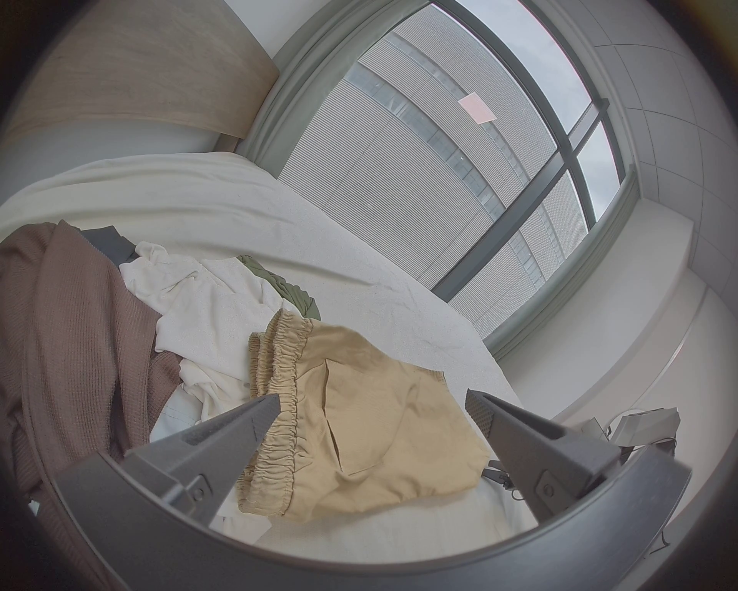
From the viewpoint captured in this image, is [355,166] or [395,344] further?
[355,166]

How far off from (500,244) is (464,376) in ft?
3.450

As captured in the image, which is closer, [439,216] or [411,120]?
[411,120]

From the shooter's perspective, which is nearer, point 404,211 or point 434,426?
point 434,426

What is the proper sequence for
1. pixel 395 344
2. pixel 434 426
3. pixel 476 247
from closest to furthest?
pixel 434 426
pixel 395 344
pixel 476 247

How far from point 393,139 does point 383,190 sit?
0.299 meters

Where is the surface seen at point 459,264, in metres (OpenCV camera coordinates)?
(0.682, -0.237, 1.397)

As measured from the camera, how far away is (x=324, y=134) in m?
0.872

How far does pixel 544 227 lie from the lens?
1181mm

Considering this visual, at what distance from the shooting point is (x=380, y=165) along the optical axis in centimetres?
100.2

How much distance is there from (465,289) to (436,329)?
79.0cm

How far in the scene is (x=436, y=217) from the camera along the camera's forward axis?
3.967 feet

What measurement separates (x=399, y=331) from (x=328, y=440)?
1.305 feet

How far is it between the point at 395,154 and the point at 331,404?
1221mm

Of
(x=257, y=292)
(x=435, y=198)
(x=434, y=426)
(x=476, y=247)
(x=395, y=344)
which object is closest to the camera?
(x=257, y=292)

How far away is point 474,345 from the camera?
3.427ft

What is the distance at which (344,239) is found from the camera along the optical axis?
0.825 metres

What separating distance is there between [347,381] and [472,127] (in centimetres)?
145.8

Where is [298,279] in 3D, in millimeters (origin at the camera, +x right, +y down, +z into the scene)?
(-142, -33, 396)

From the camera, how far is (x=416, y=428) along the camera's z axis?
29.2 cm

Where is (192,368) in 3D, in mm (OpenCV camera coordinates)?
(-144, 59, 124)

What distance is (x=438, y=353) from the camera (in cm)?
59.8

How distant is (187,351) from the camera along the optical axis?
0.129 m
